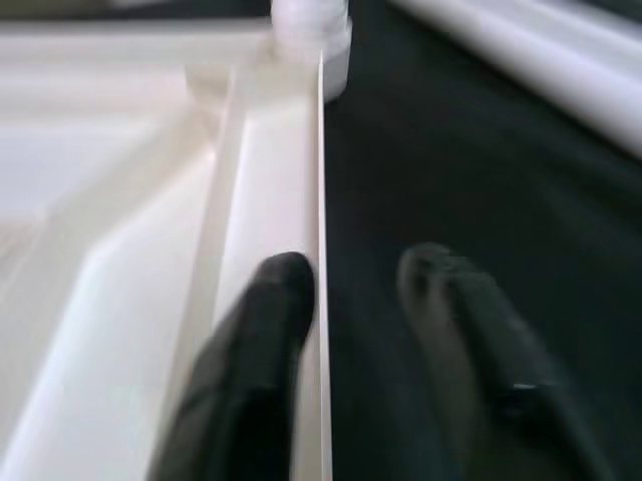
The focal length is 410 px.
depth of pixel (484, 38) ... 281 millimeters.
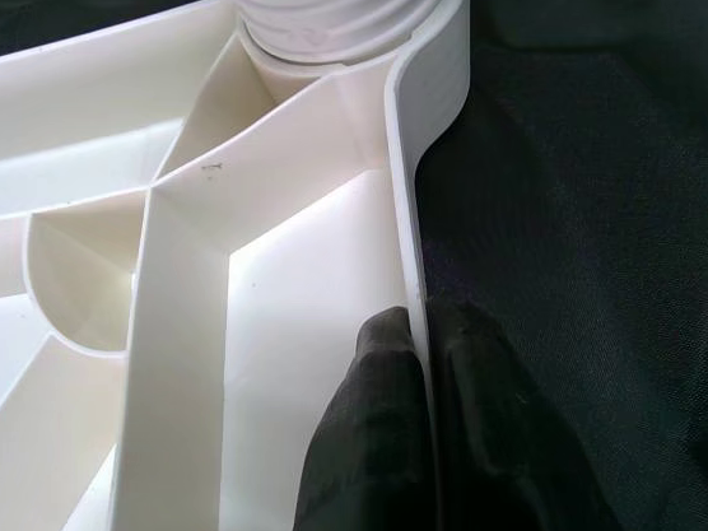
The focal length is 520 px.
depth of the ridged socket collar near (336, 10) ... 110 millimeters.
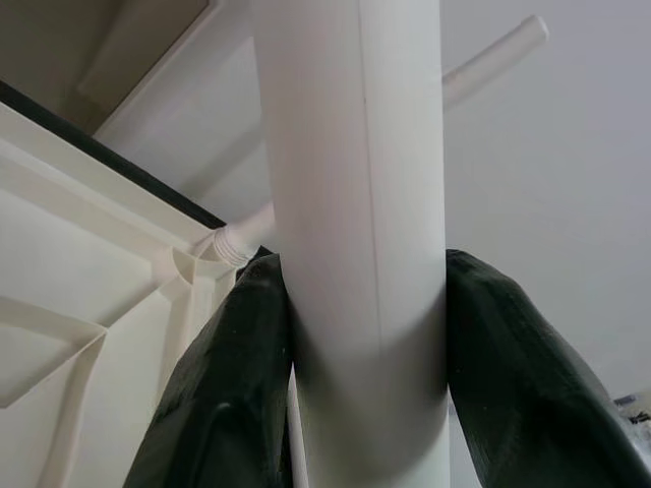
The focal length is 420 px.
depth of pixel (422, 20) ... 67 millimeters.
